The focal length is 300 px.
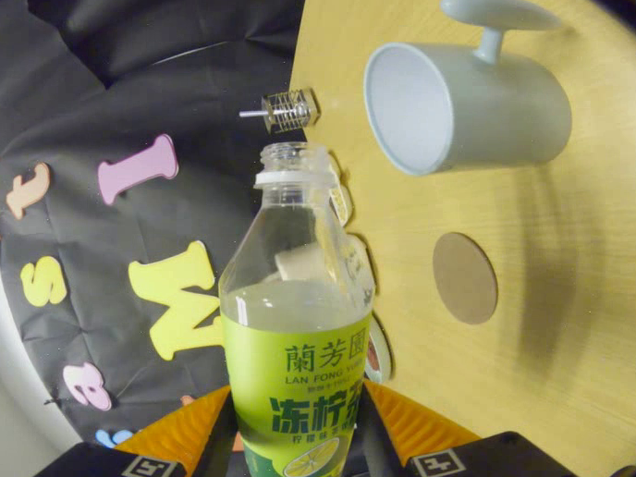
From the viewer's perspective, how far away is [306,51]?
51.5 centimetres

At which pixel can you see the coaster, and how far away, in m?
[464,277], 0.275 m

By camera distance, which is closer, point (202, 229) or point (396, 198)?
point (396, 198)

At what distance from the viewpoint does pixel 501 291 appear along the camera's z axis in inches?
8.36

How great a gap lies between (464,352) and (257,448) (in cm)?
28.0

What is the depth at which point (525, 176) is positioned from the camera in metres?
0.152

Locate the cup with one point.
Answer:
[464,108]

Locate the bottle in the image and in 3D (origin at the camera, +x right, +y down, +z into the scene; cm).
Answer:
[294,320], at (-0.8, 3.1, 9.5)

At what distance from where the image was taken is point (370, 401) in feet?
0.369

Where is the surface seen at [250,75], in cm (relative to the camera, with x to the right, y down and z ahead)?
(-17.9, -55.5, 73.1)

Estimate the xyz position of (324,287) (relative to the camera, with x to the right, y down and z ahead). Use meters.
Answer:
(0.002, 0.019, 0.100)

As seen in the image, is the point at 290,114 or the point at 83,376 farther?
the point at 83,376

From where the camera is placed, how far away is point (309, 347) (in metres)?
0.095

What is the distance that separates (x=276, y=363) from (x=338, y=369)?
2.4cm

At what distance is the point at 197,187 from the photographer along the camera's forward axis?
0.745 meters

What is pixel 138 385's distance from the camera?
2.462 feet

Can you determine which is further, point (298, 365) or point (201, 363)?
point (201, 363)

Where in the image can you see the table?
[614, 292]

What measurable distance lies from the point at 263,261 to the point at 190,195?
0.732 m

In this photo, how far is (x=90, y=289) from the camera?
28.51 inches

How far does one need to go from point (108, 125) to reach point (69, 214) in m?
0.351
